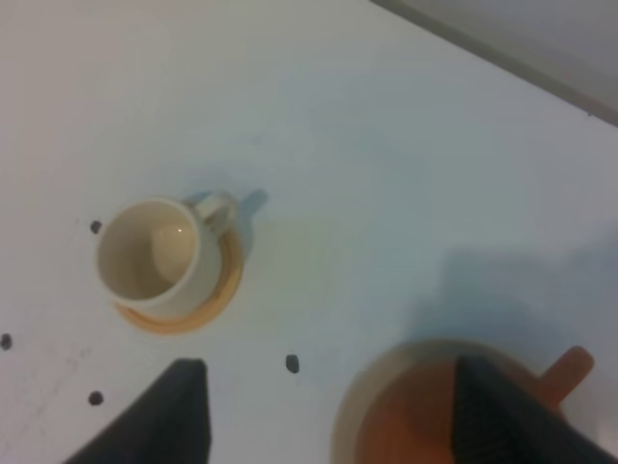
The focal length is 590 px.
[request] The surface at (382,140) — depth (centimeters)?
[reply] 33.0 centimeters
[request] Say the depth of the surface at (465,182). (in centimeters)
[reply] 31.6 centimeters
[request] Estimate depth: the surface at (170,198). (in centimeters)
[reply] 28.4 centimeters
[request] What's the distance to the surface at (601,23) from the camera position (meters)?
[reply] 0.316 meters
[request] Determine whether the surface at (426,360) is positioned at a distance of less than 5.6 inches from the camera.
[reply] no
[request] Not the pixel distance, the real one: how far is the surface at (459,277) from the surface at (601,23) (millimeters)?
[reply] 157 millimeters
